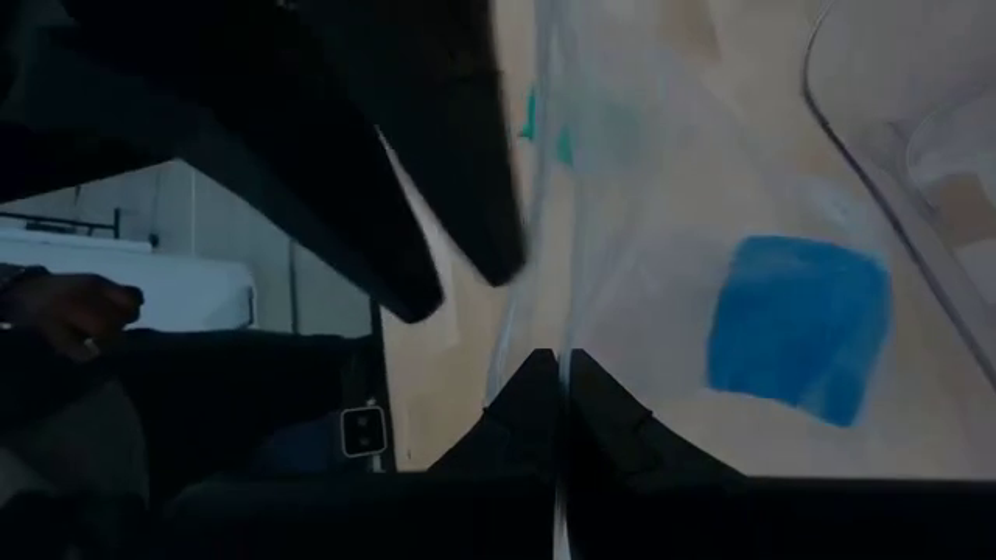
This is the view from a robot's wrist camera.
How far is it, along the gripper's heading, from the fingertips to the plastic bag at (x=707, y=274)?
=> The plastic bag at (x=707, y=274) is 170 millimeters ahead.
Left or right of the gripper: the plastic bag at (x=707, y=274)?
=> Looks like right.
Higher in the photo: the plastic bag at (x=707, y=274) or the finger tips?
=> In the photo, the plastic bag at (x=707, y=274) appears higher than the finger tips.
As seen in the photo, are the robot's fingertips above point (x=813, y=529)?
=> Yes.
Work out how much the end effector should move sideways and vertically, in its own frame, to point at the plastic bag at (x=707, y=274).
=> It's 104 millimeters to the right and 39 millimeters down.
